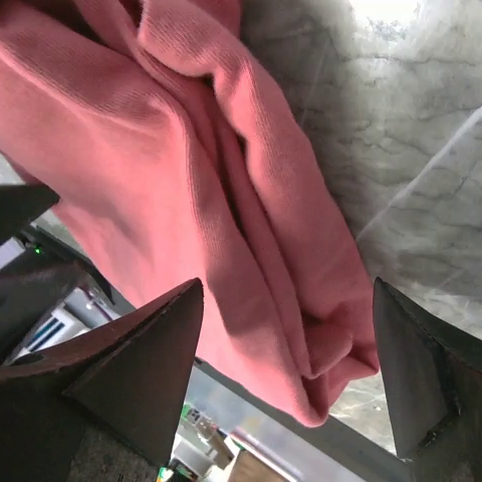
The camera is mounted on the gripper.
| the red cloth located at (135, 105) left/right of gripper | left |
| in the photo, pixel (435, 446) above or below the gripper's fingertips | below |
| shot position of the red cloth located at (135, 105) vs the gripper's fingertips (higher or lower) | higher |
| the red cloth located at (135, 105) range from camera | 115 mm |
